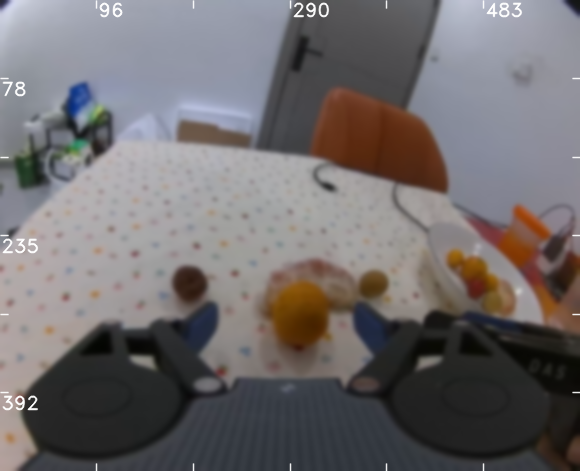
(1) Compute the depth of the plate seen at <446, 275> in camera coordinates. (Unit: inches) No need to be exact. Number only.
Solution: 9
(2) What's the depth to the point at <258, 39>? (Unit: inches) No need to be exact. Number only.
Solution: 47
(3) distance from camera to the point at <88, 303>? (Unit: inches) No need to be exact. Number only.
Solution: 6
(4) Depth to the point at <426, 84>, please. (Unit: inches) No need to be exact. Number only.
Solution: 51
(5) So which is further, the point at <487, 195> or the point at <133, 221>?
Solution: point at <487, 195>
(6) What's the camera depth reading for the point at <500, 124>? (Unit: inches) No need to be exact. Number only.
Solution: 31
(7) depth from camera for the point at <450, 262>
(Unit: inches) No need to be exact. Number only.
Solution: 12
